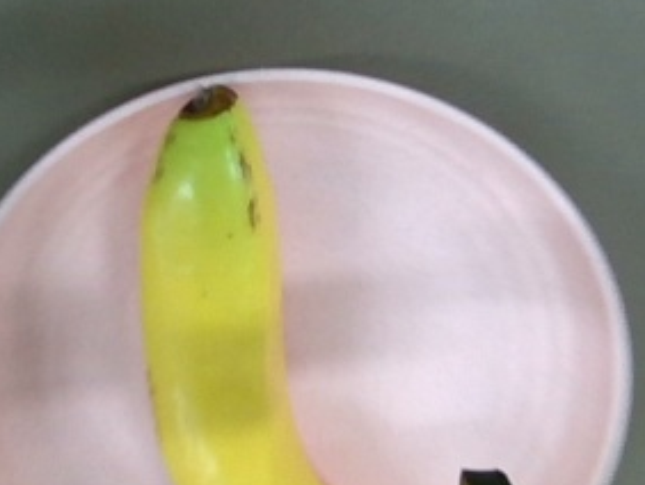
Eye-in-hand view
Prompt: I'd like to know the distance between the spot at pixel <140, 271> and the spot at pixel <65, 184>. Answer in cm. Round it.
Response: 3 cm or so.

Prompt: Quick one: depth of the plate near <483, 277> in cm? Round it.
Response: That's 26 cm.

